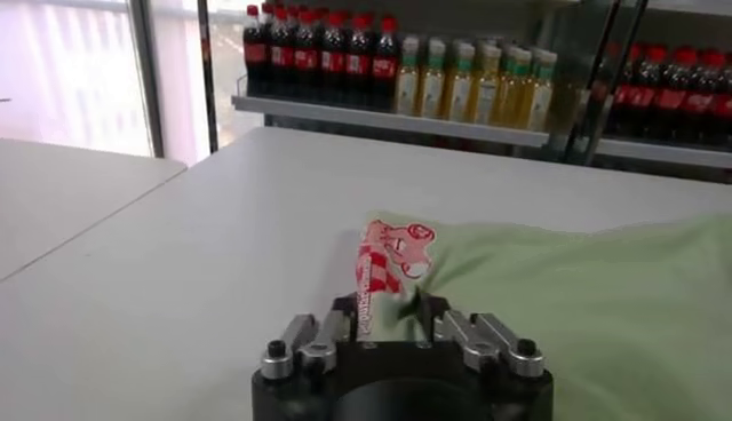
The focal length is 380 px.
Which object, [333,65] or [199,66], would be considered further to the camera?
[199,66]

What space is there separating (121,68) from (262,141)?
1.684m

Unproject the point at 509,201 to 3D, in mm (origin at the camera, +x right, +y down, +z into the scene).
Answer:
(154, -10, 406)

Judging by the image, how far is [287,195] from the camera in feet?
1.191

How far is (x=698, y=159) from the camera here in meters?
1.001

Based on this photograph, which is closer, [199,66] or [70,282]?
[70,282]

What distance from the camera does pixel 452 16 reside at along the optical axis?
1.225m

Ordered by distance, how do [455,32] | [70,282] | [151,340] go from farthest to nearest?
[455,32] → [70,282] → [151,340]

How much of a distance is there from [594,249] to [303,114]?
35.33 inches

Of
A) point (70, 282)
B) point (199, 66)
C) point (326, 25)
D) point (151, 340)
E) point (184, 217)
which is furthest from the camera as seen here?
point (199, 66)

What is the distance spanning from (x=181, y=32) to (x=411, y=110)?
1.217 meters

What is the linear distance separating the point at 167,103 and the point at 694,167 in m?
2.160

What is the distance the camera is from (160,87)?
174.6 centimetres

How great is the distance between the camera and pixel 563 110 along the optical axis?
971mm

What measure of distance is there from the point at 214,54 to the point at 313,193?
1513mm

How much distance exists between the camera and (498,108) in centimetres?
103.6

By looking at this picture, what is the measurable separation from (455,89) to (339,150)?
632mm

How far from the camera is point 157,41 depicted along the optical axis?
1.660 metres

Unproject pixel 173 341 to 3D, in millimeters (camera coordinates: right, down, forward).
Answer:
(-103, 69, 197)

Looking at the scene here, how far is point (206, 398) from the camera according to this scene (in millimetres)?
172

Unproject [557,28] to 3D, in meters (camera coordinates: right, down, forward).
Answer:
(0.544, -0.525, 1.064)

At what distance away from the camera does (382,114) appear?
1.028 m

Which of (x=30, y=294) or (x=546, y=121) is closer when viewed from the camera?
(x=30, y=294)
